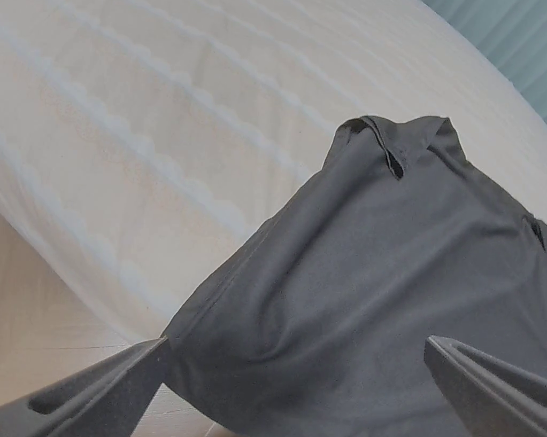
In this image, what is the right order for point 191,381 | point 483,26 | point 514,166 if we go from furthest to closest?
point 483,26 → point 514,166 → point 191,381

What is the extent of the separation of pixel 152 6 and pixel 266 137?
241mm

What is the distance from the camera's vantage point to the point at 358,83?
33.6 centimetres

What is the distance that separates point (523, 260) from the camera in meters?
0.305

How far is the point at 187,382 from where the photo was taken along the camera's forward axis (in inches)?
6.34

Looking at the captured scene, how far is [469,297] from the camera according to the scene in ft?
0.779

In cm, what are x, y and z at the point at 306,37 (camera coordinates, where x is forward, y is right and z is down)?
(34.7, 4.2, -25.7)

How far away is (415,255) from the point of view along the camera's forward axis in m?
0.233

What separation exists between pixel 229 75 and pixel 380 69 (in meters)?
0.261

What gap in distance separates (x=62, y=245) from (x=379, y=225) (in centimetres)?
25.9

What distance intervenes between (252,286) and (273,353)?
0.046 metres

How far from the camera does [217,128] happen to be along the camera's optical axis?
0.229 meters

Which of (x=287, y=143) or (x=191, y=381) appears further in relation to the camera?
(x=287, y=143)

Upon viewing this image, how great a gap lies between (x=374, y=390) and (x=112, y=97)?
31.0 cm

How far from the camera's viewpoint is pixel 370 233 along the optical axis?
8.96 inches

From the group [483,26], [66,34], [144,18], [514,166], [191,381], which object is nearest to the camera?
[191,381]

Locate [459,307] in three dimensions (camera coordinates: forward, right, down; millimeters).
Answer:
(227, 178, 88)

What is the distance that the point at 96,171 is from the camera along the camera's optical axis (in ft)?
0.598

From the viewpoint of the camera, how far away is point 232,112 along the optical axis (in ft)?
0.791

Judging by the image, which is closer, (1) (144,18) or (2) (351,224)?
(2) (351,224)

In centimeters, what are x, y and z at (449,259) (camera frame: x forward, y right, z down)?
(24.8, 17.8, 4.4)

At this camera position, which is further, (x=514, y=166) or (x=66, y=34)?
(x=514, y=166)

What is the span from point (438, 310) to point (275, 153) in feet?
0.669
